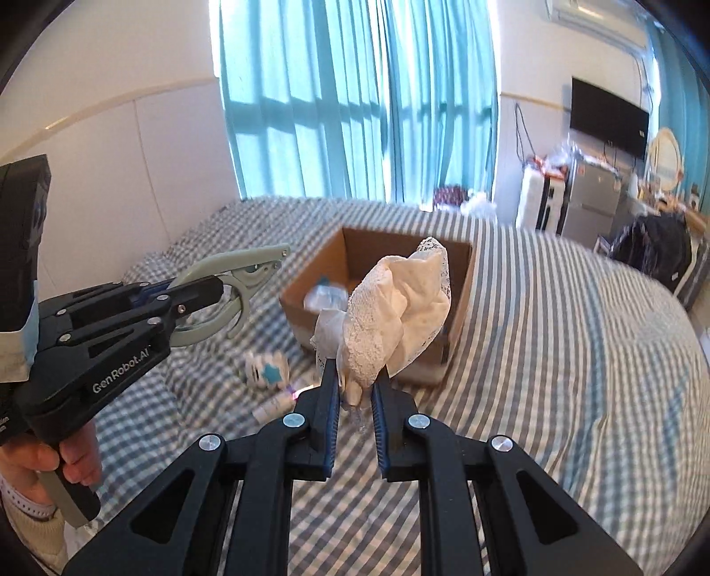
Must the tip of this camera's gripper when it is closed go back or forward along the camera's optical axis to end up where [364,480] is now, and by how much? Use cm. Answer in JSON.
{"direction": "forward", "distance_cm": 11.9}

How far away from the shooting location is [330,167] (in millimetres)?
1463

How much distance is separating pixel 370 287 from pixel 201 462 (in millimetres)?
93

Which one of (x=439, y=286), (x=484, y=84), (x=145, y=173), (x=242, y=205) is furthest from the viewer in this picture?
(x=484, y=84)

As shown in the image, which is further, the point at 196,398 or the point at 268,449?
the point at 196,398

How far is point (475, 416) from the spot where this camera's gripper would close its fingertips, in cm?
22.5

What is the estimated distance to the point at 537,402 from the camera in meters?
0.266

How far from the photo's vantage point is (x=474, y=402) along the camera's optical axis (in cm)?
29.4

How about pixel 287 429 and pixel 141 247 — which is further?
pixel 141 247

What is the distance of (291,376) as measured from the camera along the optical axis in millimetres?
372

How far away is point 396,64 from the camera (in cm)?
160.1

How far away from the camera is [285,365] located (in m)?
0.363

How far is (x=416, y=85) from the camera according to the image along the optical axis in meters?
1.695

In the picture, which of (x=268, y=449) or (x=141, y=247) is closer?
(x=268, y=449)

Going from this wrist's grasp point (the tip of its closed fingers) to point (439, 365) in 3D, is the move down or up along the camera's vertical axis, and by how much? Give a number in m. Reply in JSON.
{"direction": "down", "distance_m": 0.040}

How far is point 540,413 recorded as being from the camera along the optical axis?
0.253 m

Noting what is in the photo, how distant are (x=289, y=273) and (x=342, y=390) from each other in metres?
0.456

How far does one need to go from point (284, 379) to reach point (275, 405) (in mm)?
39

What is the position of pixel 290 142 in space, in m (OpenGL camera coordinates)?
(-0.307, 0.743, -1.137)

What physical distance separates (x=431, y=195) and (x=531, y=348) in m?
2.249

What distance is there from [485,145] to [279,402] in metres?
2.323

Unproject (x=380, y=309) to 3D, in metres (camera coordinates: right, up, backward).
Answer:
(0.011, -0.005, -0.114)

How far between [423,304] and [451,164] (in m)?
2.384

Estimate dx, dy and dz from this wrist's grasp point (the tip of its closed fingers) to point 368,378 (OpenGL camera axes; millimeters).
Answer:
(4, 5, 27)

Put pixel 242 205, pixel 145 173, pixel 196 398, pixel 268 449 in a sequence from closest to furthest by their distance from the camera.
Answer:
pixel 268 449
pixel 196 398
pixel 145 173
pixel 242 205

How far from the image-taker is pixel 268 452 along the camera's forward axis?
0.199ft

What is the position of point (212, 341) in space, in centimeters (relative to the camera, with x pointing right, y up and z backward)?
(-23.2, -7.3, -40.2)
